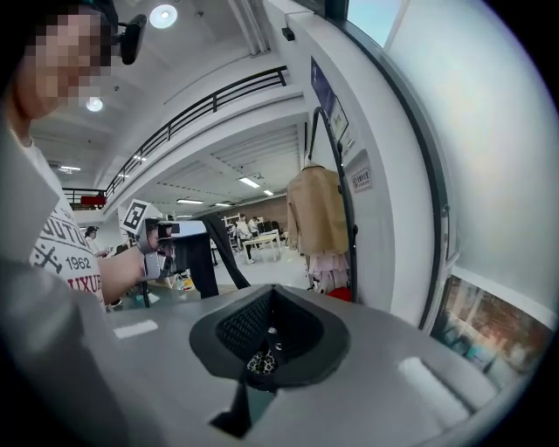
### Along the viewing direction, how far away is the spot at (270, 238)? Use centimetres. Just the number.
440.1

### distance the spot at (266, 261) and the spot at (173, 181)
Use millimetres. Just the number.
3857

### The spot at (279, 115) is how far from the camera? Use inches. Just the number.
60.5

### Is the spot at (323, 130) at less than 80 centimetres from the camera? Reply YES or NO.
NO.

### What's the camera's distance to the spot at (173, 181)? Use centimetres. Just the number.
318.6

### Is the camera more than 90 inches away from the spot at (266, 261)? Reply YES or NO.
YES.

